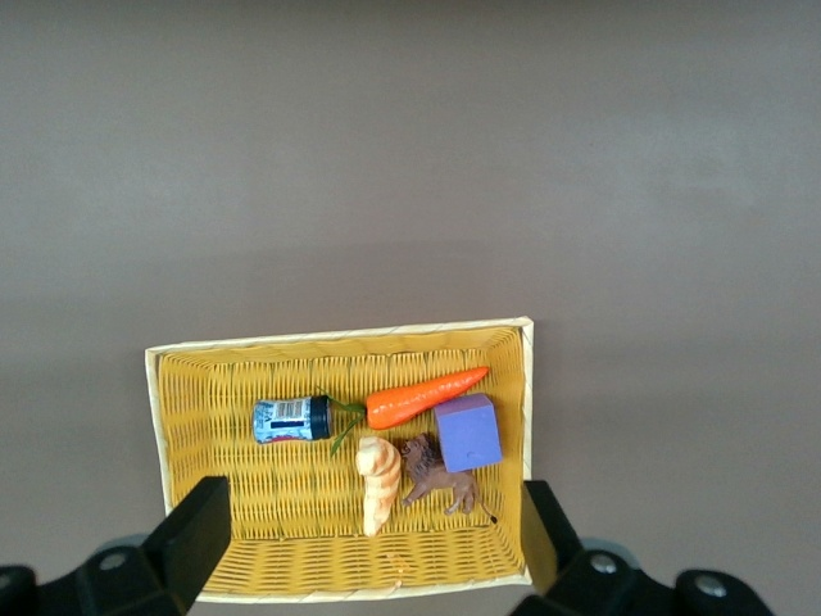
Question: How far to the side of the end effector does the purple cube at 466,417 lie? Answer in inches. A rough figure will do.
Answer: right: 3

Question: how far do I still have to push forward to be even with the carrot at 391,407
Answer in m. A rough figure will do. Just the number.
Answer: 0.36

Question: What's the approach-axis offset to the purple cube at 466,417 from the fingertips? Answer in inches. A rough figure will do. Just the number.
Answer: 13

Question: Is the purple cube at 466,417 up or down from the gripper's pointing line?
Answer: down

